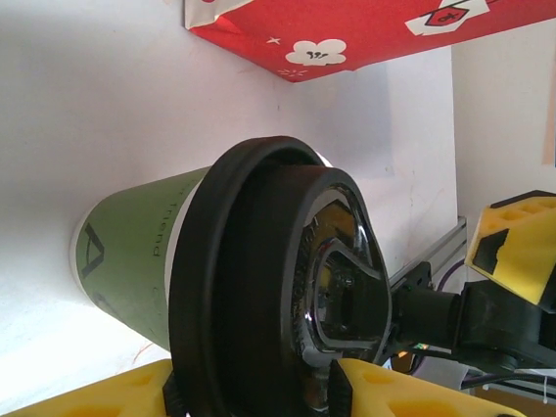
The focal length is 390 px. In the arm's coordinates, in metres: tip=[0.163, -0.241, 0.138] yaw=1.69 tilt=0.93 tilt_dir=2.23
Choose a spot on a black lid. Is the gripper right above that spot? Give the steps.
Black lid: at (260, 294)
Where the gripper would land: (257, 377)
Gap right in the picture ≈ -0.006 m
Gap up in the picture ≈ 0.022 m
Picture right, in the arm's axes = (cos(yaw), sin(yaw)) = (cos(1.69), sin(1.69)) = (-0.119, 0.993)
Picture up, in the arm's axes = (-sin(yaw), cos(yaw)) = (-0.993, -0.119)
Move = gap right × picture right + gap up × picture up = -0.006 × (-0.119, 0.993) + 0.022 × (-0.993, -0.119) = (-0.021, -0.009) m
Goal = tip + move = (0.163, -0.241) + (-0.021, -0.009) = (0.142, -0.250) m
Length of the move = √((-0.021)² + (-0.009)²) = 0.023 m
Lined up (within 0.02 m)? 0.023 ≥ 0.02, so no
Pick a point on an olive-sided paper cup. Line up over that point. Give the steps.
Olive-sided paper cup: at (133, 254)
Where the gripper would land: (257, 377)
Gap right in the picture ≈ -0.002 m
Gap up in the picture ≈ 0.028 m
Picture right, in the arm's axes = (cos(yaw), sin(yaw)) = (cos(1.69), sin(1.69)) = (-0.119, 0.993)
Picture up, in the arm's axes = (-sin(yaw), cos(yaw)) = (-0.993, -0.119)
Move = gap right × picture right + gap up × picture up = -0.002 × (-0.119, 0.993) + 0.028 × (-0.993, -0.119) = (-0.028, -0.005) m
Goal = tip + move = (0.163, -0.241) + (-0.028, -0.005) = (0.135, -0.246) m
Length of the move = √((-0.028)² + (-0.005)²) = 0.028 m
Lined up before moving (within 0.02 m)? 0.028 ≥ 0.02, so no
